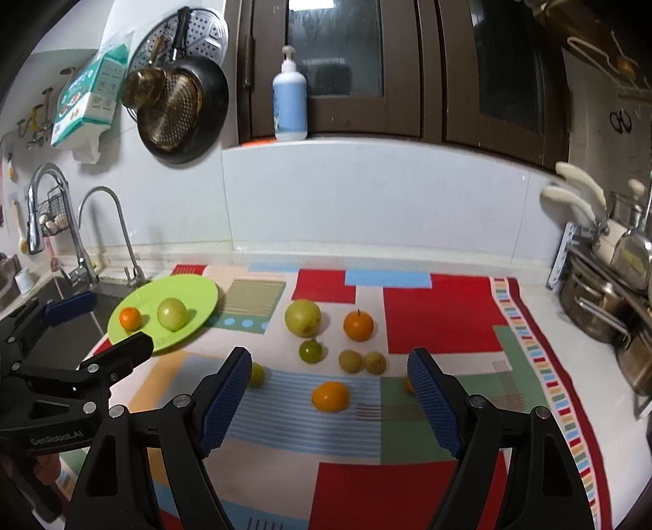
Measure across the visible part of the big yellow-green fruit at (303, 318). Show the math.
True size ~ 5.0 cm
Endpoints: (284, 318), (322, 318)
Apparent size = 322 - 284 = 38 px
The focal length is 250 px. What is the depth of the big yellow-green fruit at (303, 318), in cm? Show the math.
Distance from the camera = focal length * true size / apparent size = 250 * 5.0 / 38 = 32.9 cm
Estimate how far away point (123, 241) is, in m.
0.520
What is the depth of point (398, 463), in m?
0.181
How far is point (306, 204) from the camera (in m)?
0.435
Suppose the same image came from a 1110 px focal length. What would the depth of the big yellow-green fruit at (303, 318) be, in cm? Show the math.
Distance from the camera = focal length * true size / apparent size = 1110 * 5.0 / 38 = 146.1 cm
